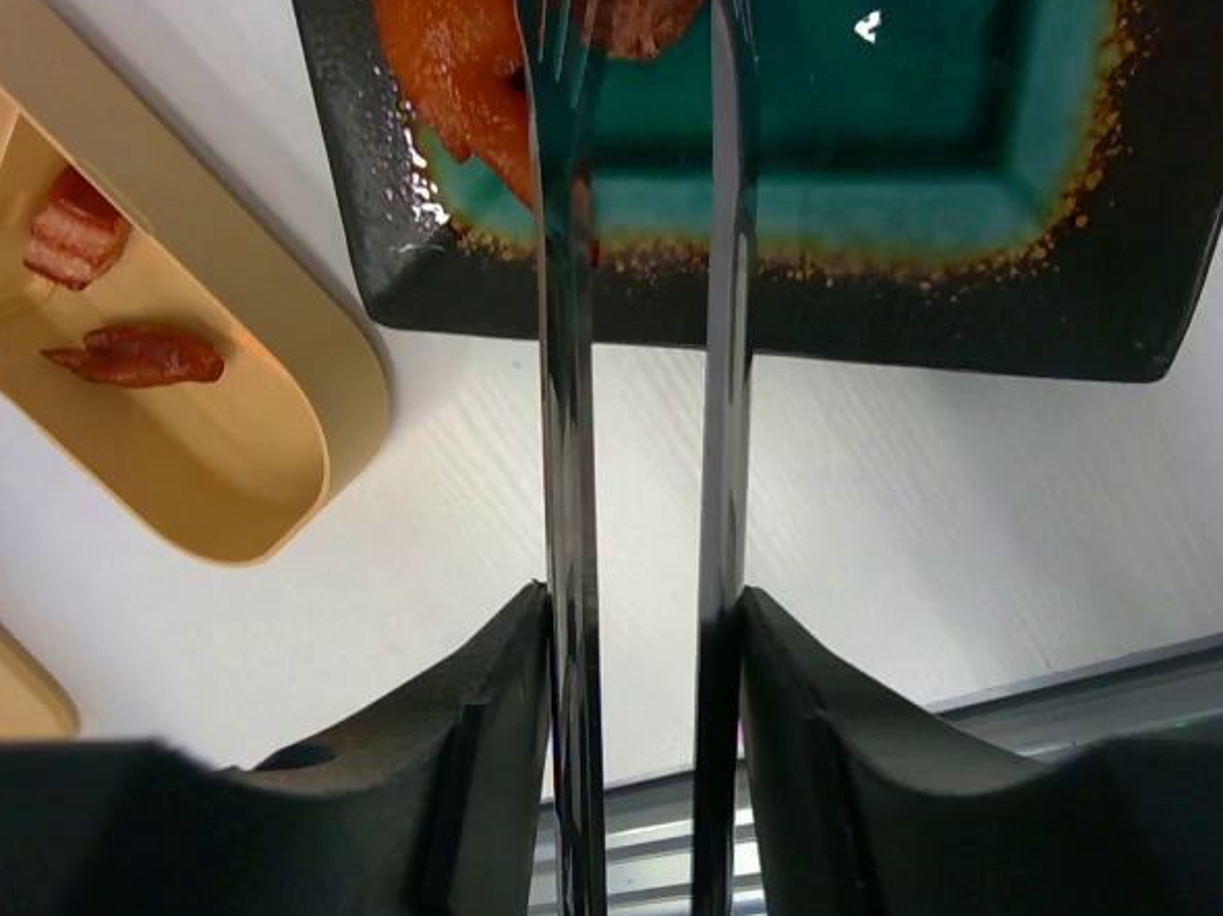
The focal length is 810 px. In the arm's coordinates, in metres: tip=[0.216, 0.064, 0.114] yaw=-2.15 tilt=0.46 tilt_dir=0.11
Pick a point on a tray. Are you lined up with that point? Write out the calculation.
Tray: pixel (998, 179)
Spot straight below the gripper: (754, 391)
Offset right in the image ~ 0.055 m
Offset up in the image ~ 0.062 m
Image right, in the arm's axes = (cos(yaw), sin(yaw)) = (cos(-2.15), sin(-2.15)) = (-0.547, -0.837)
Image up, in the arm's axes = (-sin(yaw), cos(yaw)) = (0.837, -0.547)
Move = offset right * image right + offset up * image up = 0.055 * (-0.547, -0.837) + 0.062 * (0.837, -0.547) = (0.022, -0.080) m
New position = tip + move = (0.216, 0.064) + (0.022, -0.080) = (0.238, -0.016) m
Distance to move = sqrt(0.022**2 + (-0.080)**2) = 0.083 m
Lined up (within 0.02 m)? 0.083 >= 0.02, so no
